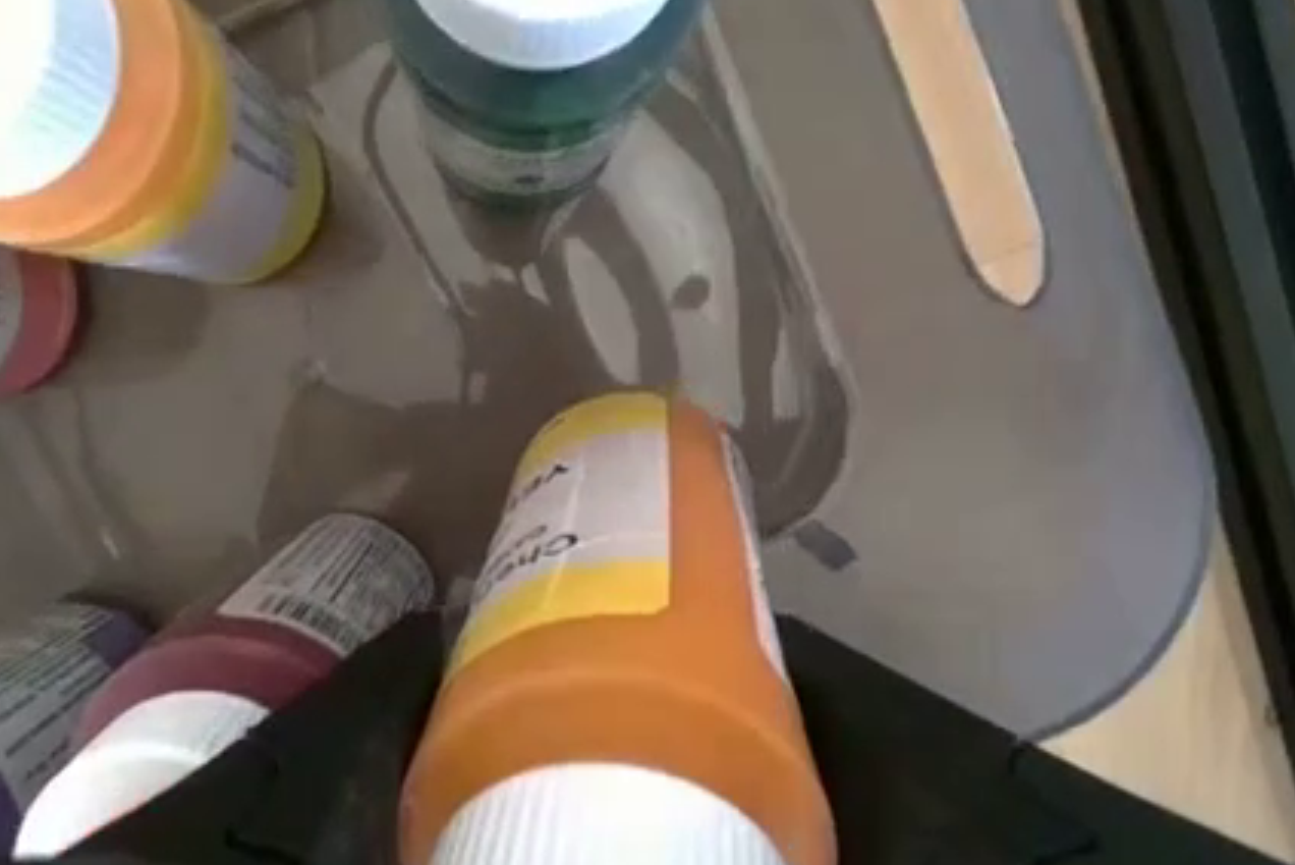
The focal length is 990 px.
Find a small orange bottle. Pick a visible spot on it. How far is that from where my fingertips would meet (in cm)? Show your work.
Where the fingertips would meet: pixel (609, 660), depth ≈ 10.9 cm
Small orange bottle: pixel (618, 842), depth ≈ 6.4 cm
Forward = object depth − fingertip depth = 6.4 − 10.9 = -4.5 cm
Right of the fingertips ≈ -0.4 cm
Down from the fingertips ≈ 0.4 cm
Straight-line distance = √(forward² + right² + down²) = √((-4.5)² + (-0.4)² + 0.4²) = 4.5 cm
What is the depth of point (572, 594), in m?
0.09
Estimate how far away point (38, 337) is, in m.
0.17
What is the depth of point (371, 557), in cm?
16.3
